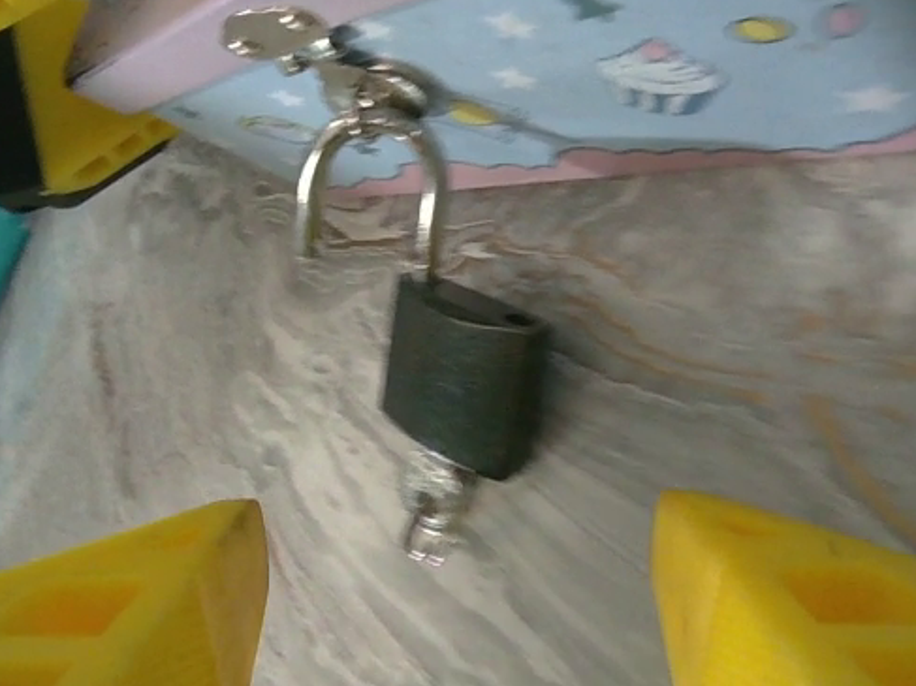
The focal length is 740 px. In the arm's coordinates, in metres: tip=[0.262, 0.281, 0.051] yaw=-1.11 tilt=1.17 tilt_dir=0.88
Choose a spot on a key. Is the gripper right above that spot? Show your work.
Key: pixel (431, 514)
Going straight down, the gripper lands at: (612, 561)
Offset right in the picture ≈ -0.036 m
Offset up in the picture ≈ 0.012 m
Picture right, in the arm's axes = (cos(yaw), sin(yaw)) = (cos(-1.11), sin(-1.11)) = (0.445, -0.896)
Picture up, in the arm's axes = (-sin(yaw), cos(yaw)) = (0.896, 0.445)
Move = offset right × picture right + offset up × picture up = -0.036 × (0.445, -0.896) + 0.012 × (0.896, 0.445) = (-0.005, 0.038) m
Goal = tip + move = (0.262, 0.281) + (-0.005, 0.038) = (0.257, 0.319) m
Distance to move = √((-0.005)² + 0.038²) = 0.038 m
Lined up (within 0.02 m)? 0.038 ≥ 0.02, so no
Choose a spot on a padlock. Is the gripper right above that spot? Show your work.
Padlock: pixel (461, 376)
Going straight down, the gripper lands at: (612, 561)
Offset right in the picture ≈ -0.012 m
Offset up in the picture ≈ 0.029 m
Picture right, in the arm's axes = (cos(yaw), sin(yaw)) = (cos(-1.11), sin(-1.11)) = (0.445, -0.896)
Picture up, in the arm's axes = (-sin(yaw), cos(yaw)) = (0.896, 0.445)
Move = offset right × picture right + offset up × picture up = -0.012 × (0.445, -0.896) + 0.029 × (0.896, 0.445) = (0.021, 0.024) m
Goal = tip + move = (0.262, 0.281) + (0.021, 0.024) = (0.283, 0.305) m
Distance to move = √(0.021² + 0.024²) = 0.032 m
Lined up (within 0.02 m)? 0.032 ≥ 0.02, so no
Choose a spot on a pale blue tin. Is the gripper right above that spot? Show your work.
Pale blue tin: pixel (751, 12)
Going straight down, the gripper lands at: (612, 561)
Offset right in the picture ≈ 0.054 m
Offset up in the picture ≈ 0.047 m
Picture right, in the arm's axes = (cos(yaw), sin(yaw)) = (cos(-1.11), sin(-1.11)) = (0.445, -0.896)
Picture up, in the arm's axes = (-sin(yaw), cos(yaw)) = (0.896, 0.445)
Move = offset right × picture right + offset up × picture up = 0.054 × (0.445, -0.896) + 0.047 × (0.896, 0.445) = (0.066, -0.027) m
Goal = tip + move = (0.262, 0.281) + (0.066, -0.027) = (0.328, 0.254) m
Distance to move = √(0.066² + (-0.027)²) = 0.071 m
Lined up (within 0.02 m)? 0.071 ≥ 0.02, so no
